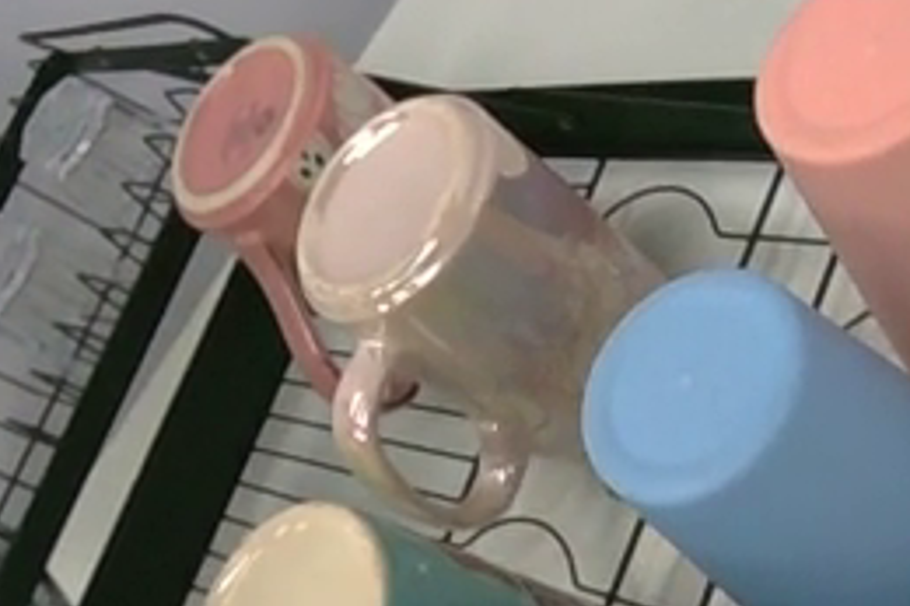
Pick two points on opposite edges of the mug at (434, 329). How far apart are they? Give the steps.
Actual size ≈ 11.1 cm
Edge pixels: (339, 439), (562, 183)
Size in pixels = √((562 − 339)² + (439 − 183)²) = 340 px
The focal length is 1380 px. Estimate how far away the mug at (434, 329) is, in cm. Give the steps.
Depth = focal length × actual size ÷ size in pixels = 1380 × 11.1 ÷ 340 = 45.1 cm
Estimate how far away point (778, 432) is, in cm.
29.7
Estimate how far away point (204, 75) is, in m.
0.649
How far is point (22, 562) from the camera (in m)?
0.554
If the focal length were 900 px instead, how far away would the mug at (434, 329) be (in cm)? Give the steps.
Depth = focal length × actual size ÷ size in pixels = 900 × 11.1 ÷ 340 = 29.4 cm
